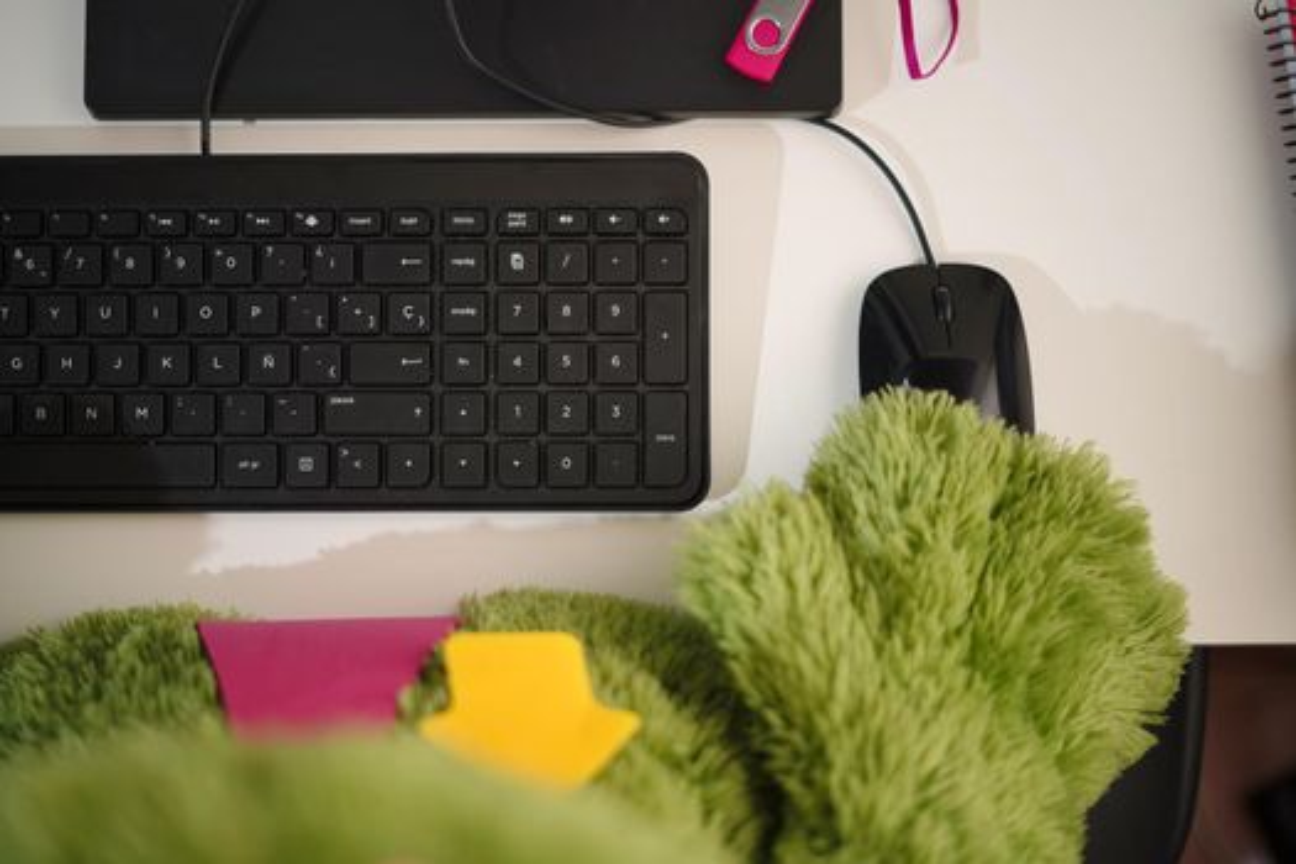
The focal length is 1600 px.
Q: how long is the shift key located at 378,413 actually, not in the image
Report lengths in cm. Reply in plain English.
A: Maybe 4.0 centimetres.
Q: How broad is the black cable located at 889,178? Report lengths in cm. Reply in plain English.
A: Probably around 0.3 centimetres.
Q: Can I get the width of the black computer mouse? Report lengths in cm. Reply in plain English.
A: Around 6.8 centimetres across.
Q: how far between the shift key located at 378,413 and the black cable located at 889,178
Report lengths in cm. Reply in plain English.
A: About 21.7 centimetres apart.
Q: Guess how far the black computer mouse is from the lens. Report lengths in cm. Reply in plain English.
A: Roughly 59.8 centimetres.
